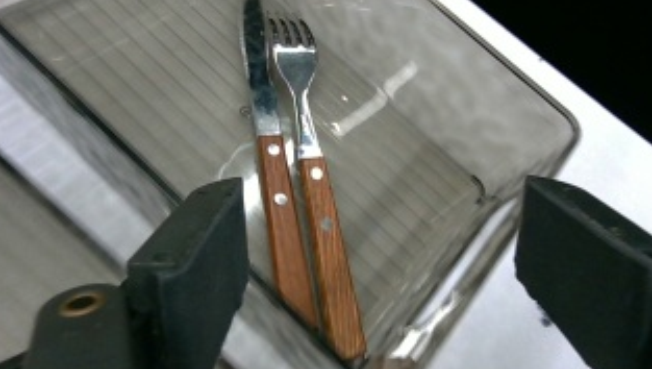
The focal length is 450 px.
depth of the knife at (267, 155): 0.230 m
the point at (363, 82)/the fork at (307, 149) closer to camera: The fork at (307, 149)
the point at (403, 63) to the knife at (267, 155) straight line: 0.093 m
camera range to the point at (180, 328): 0.067 m
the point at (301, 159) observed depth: 0.236 m
